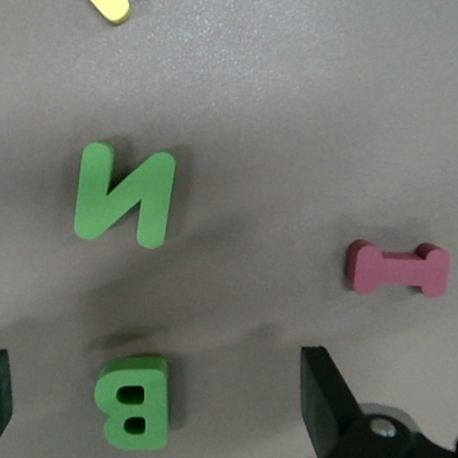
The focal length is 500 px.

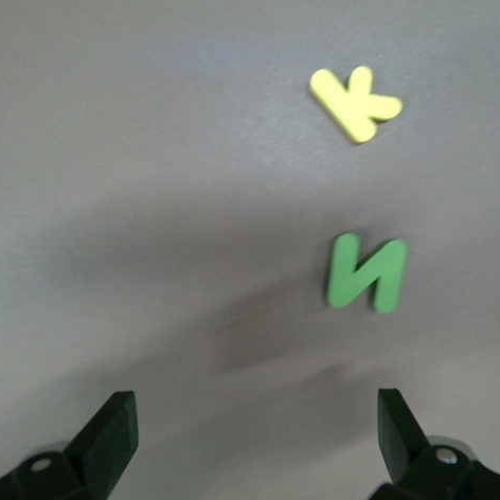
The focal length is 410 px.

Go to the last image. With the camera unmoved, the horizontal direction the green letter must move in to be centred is left.
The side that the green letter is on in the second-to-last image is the left.
